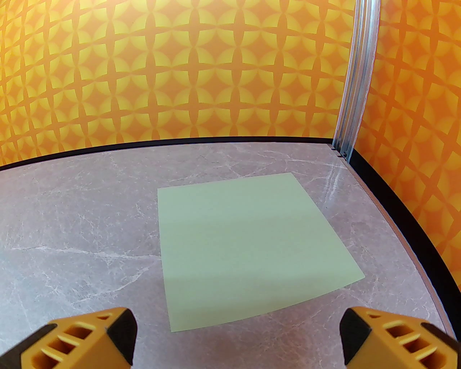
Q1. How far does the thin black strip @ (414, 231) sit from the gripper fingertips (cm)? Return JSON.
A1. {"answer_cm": 31.0}

